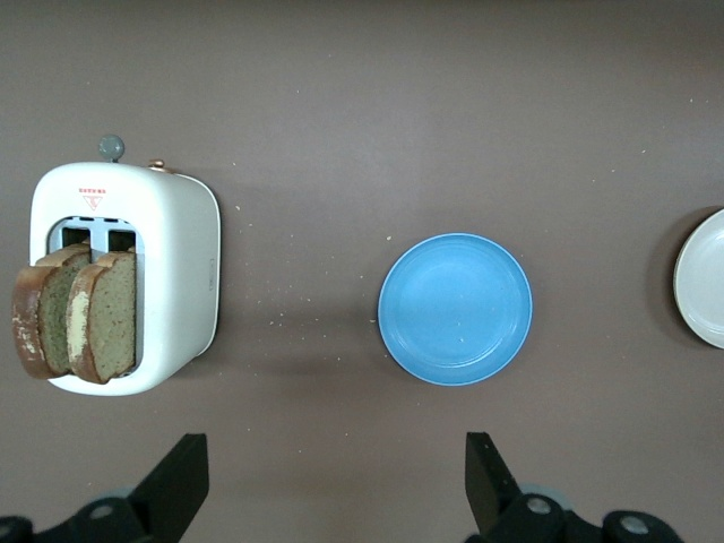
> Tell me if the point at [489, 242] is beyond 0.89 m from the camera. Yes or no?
no
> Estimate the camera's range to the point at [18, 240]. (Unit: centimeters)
Close to 55.3 cm.
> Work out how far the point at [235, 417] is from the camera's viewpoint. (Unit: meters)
Estimated at 0.591 m.
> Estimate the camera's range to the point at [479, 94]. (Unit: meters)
Depth: 0.550 m.
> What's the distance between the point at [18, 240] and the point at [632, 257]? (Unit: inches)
Roughly 31.5 in in a straight line.
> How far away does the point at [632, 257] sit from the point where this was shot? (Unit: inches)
The depth is 22.9 in.
